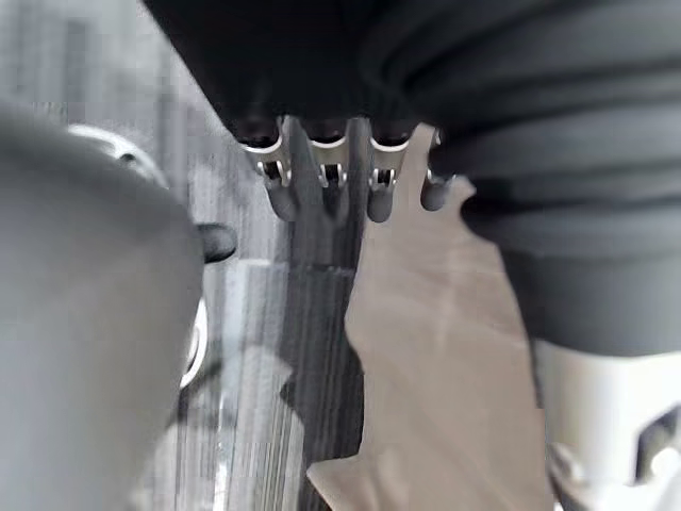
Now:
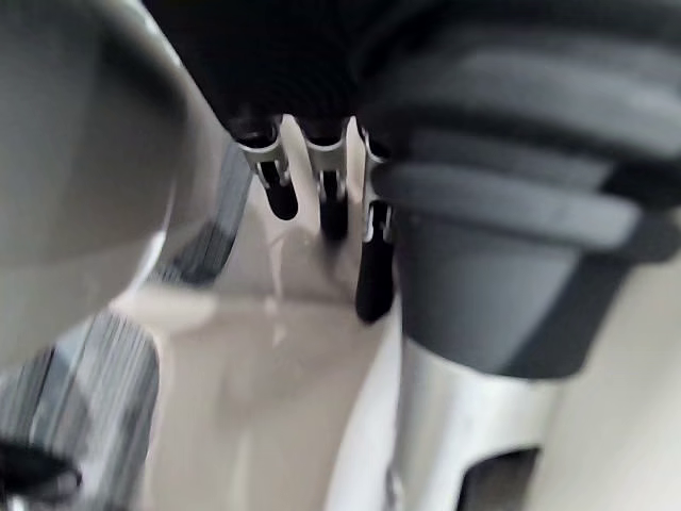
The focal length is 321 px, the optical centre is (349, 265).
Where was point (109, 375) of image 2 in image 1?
[266, 339]
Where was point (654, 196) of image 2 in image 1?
on the gripper
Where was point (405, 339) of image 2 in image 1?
on the gripper
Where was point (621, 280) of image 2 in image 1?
on the gripper
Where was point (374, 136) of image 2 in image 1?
on the gripper
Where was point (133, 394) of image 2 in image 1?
[287, 352]
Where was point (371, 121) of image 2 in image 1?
on the gripper
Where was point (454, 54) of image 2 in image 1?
on the gripper
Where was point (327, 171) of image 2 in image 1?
on the gripper
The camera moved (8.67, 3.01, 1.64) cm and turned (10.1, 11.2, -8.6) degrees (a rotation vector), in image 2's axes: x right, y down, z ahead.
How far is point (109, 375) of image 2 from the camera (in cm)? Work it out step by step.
Same point in image 1: (266, 339)
Lens distortion: small
Without the rotation = (266, 339) rotated by (-10.1, -11.2, 8.6) degrees = (171, 390)
Disparity in x = 171 - 109 = 62 px
Pixels from centre = 171 - 349 = -178 px
Depth = (focal length * move right - pixels from centre * move ahead) / disparity = (321 * 8.67 - (-178) * 1.64) / 62 = (2783.07 - (-291.92)) / 62 = 3074.99 / 62 = 49.6 cm
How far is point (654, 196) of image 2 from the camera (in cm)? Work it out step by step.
Same point in image 1: it moves with the camera, so can't triangulate
Depth by eye ~ 4.9 cm
